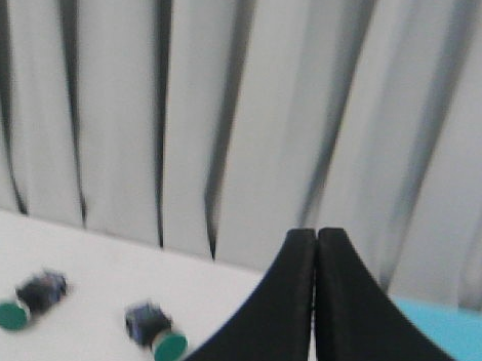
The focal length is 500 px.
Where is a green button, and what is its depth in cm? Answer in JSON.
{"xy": [12, 316], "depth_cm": 55.8}
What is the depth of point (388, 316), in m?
0.08
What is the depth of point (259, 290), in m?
0.09
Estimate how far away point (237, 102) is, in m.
0.63
